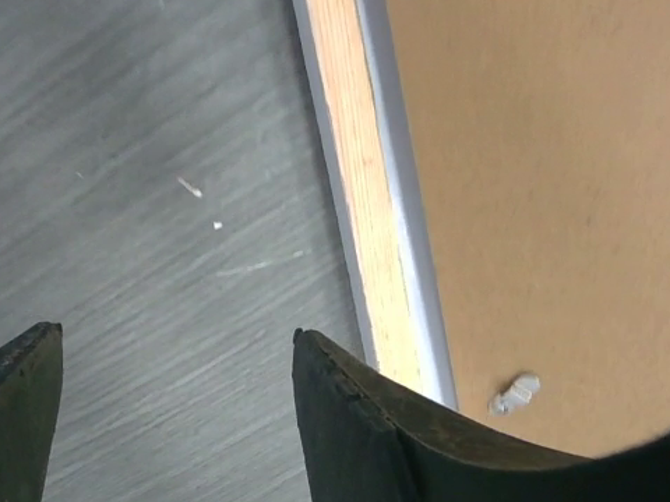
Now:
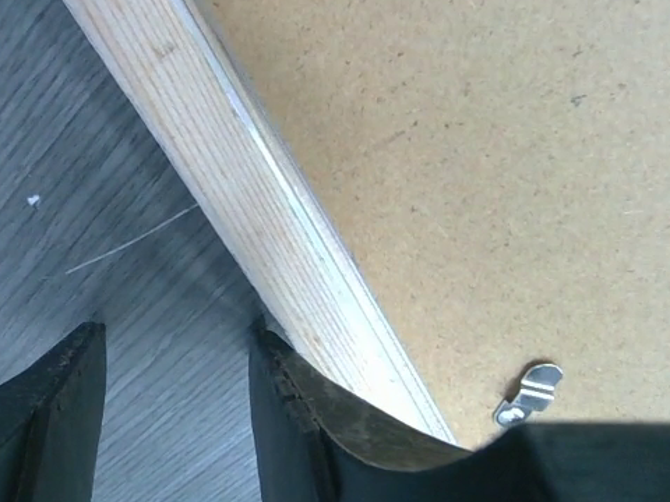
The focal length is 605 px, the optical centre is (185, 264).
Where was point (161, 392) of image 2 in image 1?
[244, 369]
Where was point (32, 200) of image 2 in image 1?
[217, 225]
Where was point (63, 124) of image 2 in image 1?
[253, 186]
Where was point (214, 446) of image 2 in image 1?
[264, 417]
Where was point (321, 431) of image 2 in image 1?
on the gripper
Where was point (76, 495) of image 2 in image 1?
on the gripper
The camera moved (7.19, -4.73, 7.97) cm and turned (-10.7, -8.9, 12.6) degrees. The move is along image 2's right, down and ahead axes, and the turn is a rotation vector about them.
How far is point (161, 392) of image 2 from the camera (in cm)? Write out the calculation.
Match in image 1: (244, 369)
Lens distortion: small
Corrected for the turn = (244, 369) rotated by (10.7, 8.9, -12.6) degrees = (349, 231)
Shift in x = 349 - 161 = 188 px
Pixels from centre = 349 - 185 = 164 px
Depth = (focal length * move right - pixels from centre * move ahead) / shift = (605 * 7.19 - 164 * 7.97) / 188 = (4349.95 - 1307.08) / 188 = 3042.87 / 188 = 16.2 cm
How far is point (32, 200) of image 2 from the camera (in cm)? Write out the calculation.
Match in image 1: (217, 225)
Lens distortion: small
Corrected for the turn = (217, 225) rotated by (10.7, 8.9, -12.6) degrees = (292, 90)
Shift in x = 292 - 32 = 260 px
Pixels from centre = 292 - 185 = 107 px
Depth = (focal length * move right - pixels from centre * move ahead) / shift = (605 * 7.19 - 107 * 7.97) / 260 = (4349.95 - 852.79) / 260 = 3497.16 / 260 = 13.5 cm
